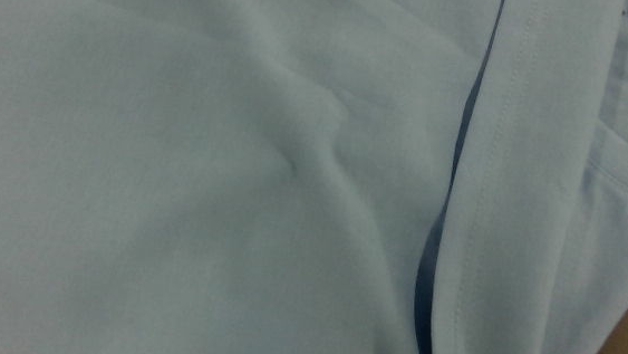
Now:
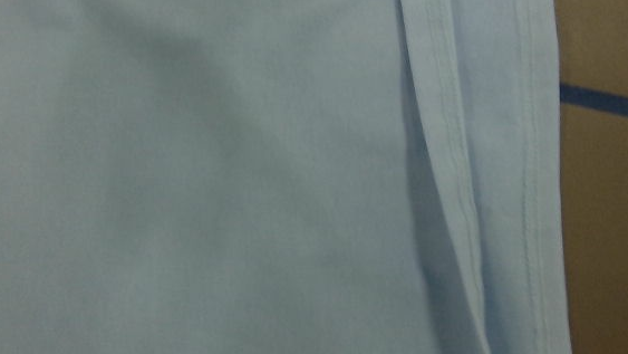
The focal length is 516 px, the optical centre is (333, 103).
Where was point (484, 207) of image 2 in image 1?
out of view
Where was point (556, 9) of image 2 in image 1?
out of view
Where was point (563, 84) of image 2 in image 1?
out of view
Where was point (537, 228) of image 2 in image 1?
out of view
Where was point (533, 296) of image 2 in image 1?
out of view
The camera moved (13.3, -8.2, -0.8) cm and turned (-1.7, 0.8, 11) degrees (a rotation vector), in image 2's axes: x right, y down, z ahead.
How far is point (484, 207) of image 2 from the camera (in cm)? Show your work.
Same point in image 1: out of view, so can't triangulate
Depth by eye ≈ 23.3 cm
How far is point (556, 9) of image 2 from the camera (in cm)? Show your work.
Same point in image 1: out of view, so can't triangulate
Depth by eye ≈ 25.8 cm
